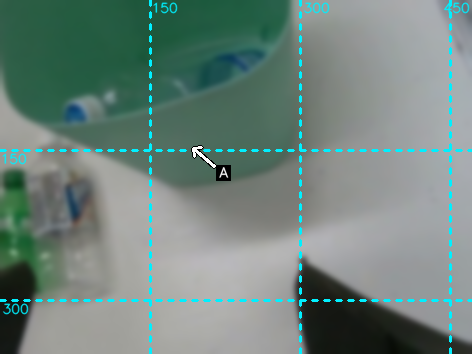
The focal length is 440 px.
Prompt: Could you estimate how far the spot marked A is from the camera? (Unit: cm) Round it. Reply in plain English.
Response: It's about 37 cm away.

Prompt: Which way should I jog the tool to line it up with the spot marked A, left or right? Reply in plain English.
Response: right

